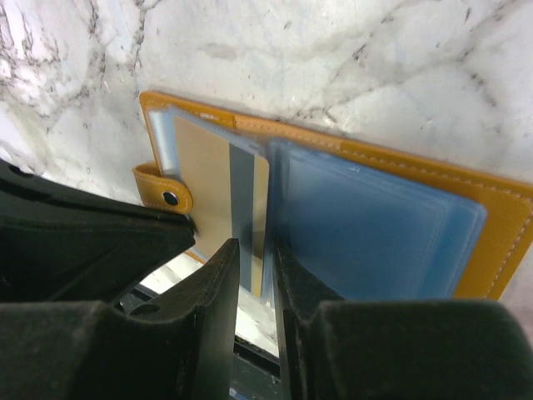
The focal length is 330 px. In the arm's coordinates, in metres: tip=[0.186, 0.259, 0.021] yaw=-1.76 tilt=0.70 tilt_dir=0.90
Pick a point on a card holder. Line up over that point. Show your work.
Card holder: pixel (505, 237)
Going straight down, the gripper lands at: (256, 244)
Error right in the picture ≈ 0.085 m
Error up in the picture ≈ 0.038 m
Picture right, in the arm's axes = (cos(yaw), sin(yaw)) = (cos(-1.76), sin(-1.76)) = (-0.188, -0.982)
Picture up, in the arm's axes = (-sin(yaw), cos(yaw)) = (0.982, -0.188)
Move = error right * picture right + error up * picture up = 0.085 * (-0.188, -0.982) + 0.038 * (0.982, -0.188) = (0.021, -0.091) m
New position = tip + move = (0.186, 0.259) + (0.021, -0.091) = (0.207, 0.168) m
Distance to move = sqrt(0.021^2 + (-0.091)^2) = 0.093 m
Lined up to begin with (within 0.02 m)? 0.093 >= 0.02, so no
